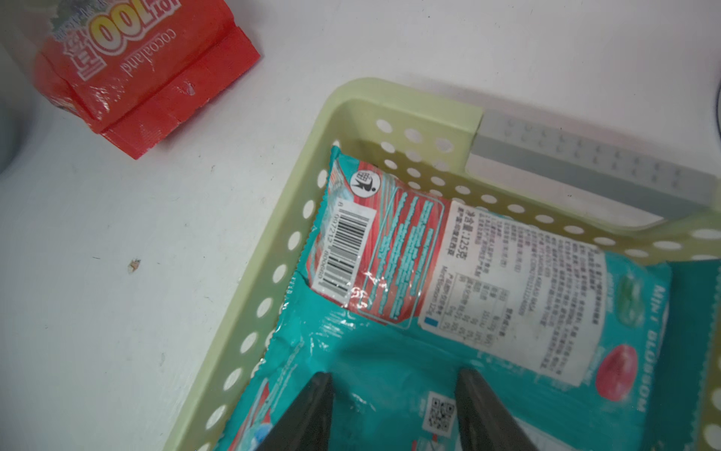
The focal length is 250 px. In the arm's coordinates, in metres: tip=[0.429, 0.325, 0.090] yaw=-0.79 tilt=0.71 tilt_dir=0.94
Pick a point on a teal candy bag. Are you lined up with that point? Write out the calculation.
Teal candy bag: pixel (429, 287)
Spot straight below the gripper: (391, 380)
Error right in the picture ≈ 0.016 m
Error up in the picture ≈ 0.032 m
Picture right, in the arm's axes = (cos(yaw), sin(yaw)) = (cos(-0.79), sin(-0.79)) = (0.704, -0.710)
Picture up, in the arm's axes = (-sin(yaw), cos(yaw)) = (0.710, 0.704)
Move = error right × picture right + error up × picture up = 0.016 × (0.704, -0.710) + 0.032 × (0.710, 0.704) = (0.034, 0.011) m
Target = tip + move = (0.429, 0.325) + (0.034, 0.011) = (0.463, 0.336) m
Length of the move = √(0.034² + 0.011²) = 0.036 m
Lined up (within 0.02 m)? 0.036 ≥ 0.02, so no
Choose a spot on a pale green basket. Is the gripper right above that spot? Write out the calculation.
Pale green basket: pixel (369, 115)
Spot straight below the gripper: (391, 380)
Error right in the picture ≈ -0.008 m
Error up in the picture ≈ 0.100 m
Picture right, in the arm's axes = (cos(yaw), sin(yaw)) = (cos(-0.79), sin(-0.79)) = (0.704, -0.710)
Picture up, in the arm's axes = (-sin(yaw), cos(yaw)) = (0.710, 0.704)
Move = error right × picture right + error up × picture up = -0.008 × (0.704, -0.710) + 0.100 × (0.710, 0.704) = (0.065, 0.076) m
Target = tip + move = (0.429, 0.325) + (0.065, 0.076) = (0.494, 0.401) m
Length of the move = √(0.065² + 0.076²) = 0.100 m
Lined up (within 0.02 m)? 0.100 ≥ 0.02, so no
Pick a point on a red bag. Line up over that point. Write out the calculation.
Red bag: pixel (133, 61)
Spot straight below the gripper: (391, 380)
Error right in the picture ≈ -0.182 m
Error up in the picture ≈ 0.179 m
Picture right, in the arm's axes = (cos(yaw), sin(yaw)) = (cos(-0.79), sin(-0.79)) = (0.704, -0.710)
Picture up, in the arm's axes = (-sin(yaw), cos(yaw)) = (0.710, 0.704)
Move = error right × picture right + error up × picture up = -0.182 × (0.704, -0.710) + 0.179 × (0.710, 0.704) = (-0.001, 0.255) m
Target = tip + move = (0.429, 0.325) + (-0.001, 0.255) = (0.428, 0.580) m
Length of the move = √((-0.001)² + 0.255²) = 0.255 m
Lined up before the move (within 0.02 m)? 0.255 ≥ 0.02, so no
